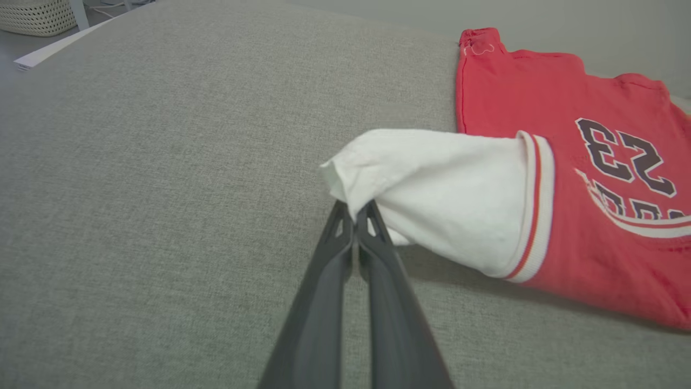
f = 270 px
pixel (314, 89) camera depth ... 9.1 inches.
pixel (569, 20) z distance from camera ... 21.3 inches.
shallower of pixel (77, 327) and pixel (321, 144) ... Pixel (77, 327).
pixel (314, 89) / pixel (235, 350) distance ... 7.8 inches.
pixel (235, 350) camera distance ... 4.9 inches.
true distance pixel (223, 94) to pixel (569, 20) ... 28.7 inches.
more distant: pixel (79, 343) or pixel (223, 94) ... Pixel (223, 94).
